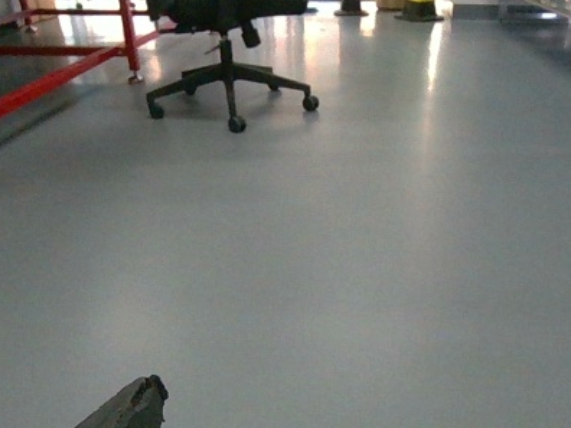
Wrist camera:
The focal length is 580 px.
Input: Is pixel (303, 107) nearer than 180cm to the camera or not? Yes or no?
Output: No.
Input: Camera-to-pixel (117, 427) range, in centimetres?
Output: It's 8.6cm away.
Input: Identify whichever of pixel (162, 121) and pixel (116, 405) lies farther from the camera.
Output: Probably pixel (162, 121).
